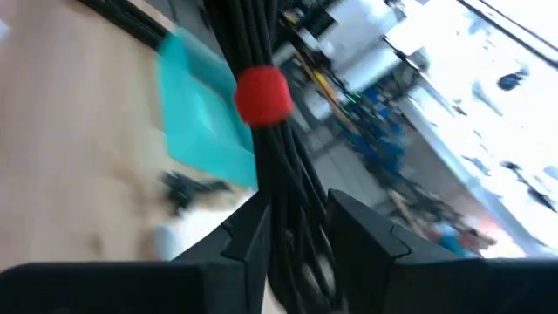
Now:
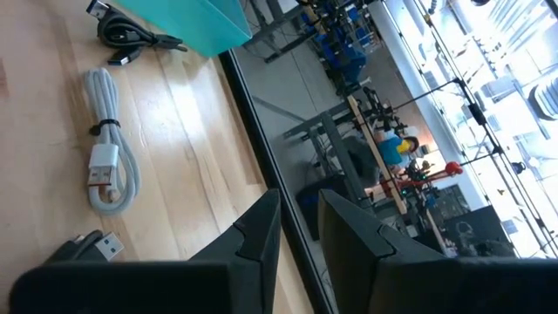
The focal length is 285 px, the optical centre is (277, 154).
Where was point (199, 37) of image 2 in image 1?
[241, 174]
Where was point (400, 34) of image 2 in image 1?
[434, 124]
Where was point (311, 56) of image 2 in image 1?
[348, 153]
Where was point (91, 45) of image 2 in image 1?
[159, 201]
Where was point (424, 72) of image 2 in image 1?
[468, 158]
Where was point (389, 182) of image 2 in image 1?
hidden
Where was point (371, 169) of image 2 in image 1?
hidden
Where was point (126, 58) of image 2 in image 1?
[184, 208]
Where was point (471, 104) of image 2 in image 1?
[532, 186]
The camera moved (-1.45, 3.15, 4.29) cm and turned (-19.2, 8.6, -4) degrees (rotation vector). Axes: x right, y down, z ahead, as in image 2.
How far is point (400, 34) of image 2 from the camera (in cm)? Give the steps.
Match in image 1: (434, 124)
Lens distortion: small
Corrected for the turn = (434, 124) rotated by (19.2, -8.6, 4) degrees = (398, 36)
Shift in x = 398 - 400 = -2 px, too small to triangulate
Estimated depth ≈ 436.6 cm
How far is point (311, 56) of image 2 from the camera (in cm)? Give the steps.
Match in image 1: (348, 153)
Lens distortion: small
Corrected for the turn = (348, 153) rotated by (19.2, -8.6, 4) degrees = (310, 59)
Shift in y = 59 - 56 = 3 px, too small to triangulate
Estimated depth ≈ 464.3 cm
